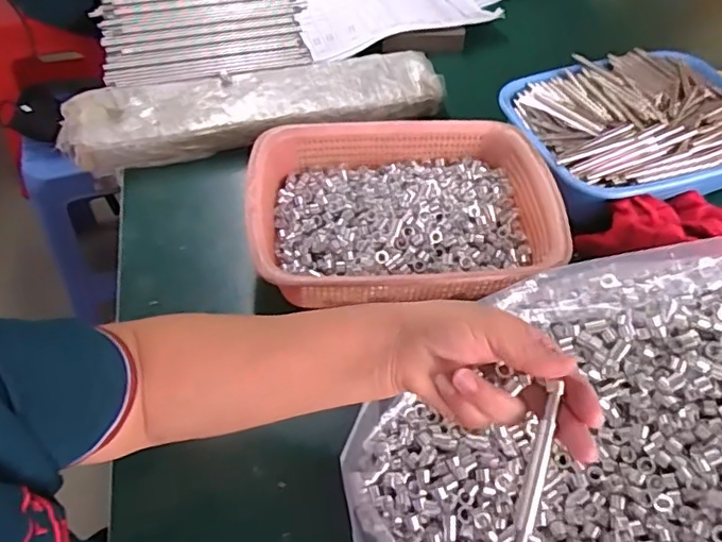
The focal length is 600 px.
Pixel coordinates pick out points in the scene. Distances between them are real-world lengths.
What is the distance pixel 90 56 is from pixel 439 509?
135.9 centimetres

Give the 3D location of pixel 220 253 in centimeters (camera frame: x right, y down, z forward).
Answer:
(-14.3, -1.8, 61.3)

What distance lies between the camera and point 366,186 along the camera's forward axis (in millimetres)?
623

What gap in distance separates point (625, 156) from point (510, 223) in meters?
0.14

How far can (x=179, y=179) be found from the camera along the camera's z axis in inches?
26.63

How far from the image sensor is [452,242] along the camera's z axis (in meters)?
0.58

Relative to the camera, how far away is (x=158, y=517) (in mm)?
450

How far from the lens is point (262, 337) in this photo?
1.370ft

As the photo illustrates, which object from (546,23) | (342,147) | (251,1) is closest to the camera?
(342,147)

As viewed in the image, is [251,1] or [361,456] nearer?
[361,456]

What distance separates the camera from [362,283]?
0.51 metres

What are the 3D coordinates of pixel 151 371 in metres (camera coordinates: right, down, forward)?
(-0.143, 0.068, 0.409)

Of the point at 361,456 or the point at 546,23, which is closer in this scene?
the point at 361,456

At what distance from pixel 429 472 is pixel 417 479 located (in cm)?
1.0

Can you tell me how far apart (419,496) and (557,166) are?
13.97 inches

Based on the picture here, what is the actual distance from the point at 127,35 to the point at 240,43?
0.451 feet

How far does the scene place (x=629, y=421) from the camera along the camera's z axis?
0.44 metres

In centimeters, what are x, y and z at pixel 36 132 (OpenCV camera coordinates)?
(-61.6, -26.3, 114.3)

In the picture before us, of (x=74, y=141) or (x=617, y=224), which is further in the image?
(x=74, y=141)

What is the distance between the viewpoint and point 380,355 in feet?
1.32

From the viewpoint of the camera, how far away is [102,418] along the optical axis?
0.39m

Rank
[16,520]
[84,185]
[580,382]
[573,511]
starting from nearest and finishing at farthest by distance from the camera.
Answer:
[16,520], [580,382], [573,511], [84,185]

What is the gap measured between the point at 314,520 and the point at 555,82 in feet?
1.77
